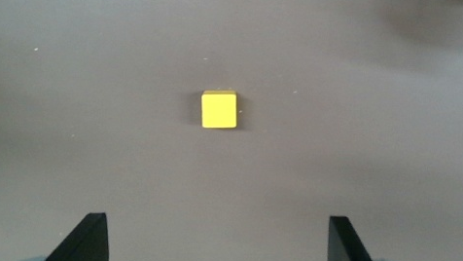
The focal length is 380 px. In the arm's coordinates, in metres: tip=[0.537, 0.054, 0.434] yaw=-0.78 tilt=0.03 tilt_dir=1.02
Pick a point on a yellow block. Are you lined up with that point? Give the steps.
Yellow block: at (219, 103)
Going straight down, the gripper lands at: (238, 105)
Error right in the picture ≈ -0.028 m
Error up in the picture ≈ 0.003 m
Picture right, in the arm's axes = (cos(yaw), sin(yaw)) = (cos(-0.78), sin(-0.78)) = (0.711, -0.703)
Picture up, in the arm's axes = (-sin(yaw), cos(yaw)) = (0.703, 0.711)
Move = error right × picture right + error up × picture up = -0.028 × (0.711, -0.703) + 0.003 × (0.703, 0.711) = (-0.018, 0.022) m
Target = tip + move = (0.537, 0.054) + (-0.018, 0.022) = (0.519, 0.076) m
Distance to move = √((-0.018)² + 0.022²) = 0.028 m
Lined up (within 0.02 m)? 0.028 ≥ 0.02, so no
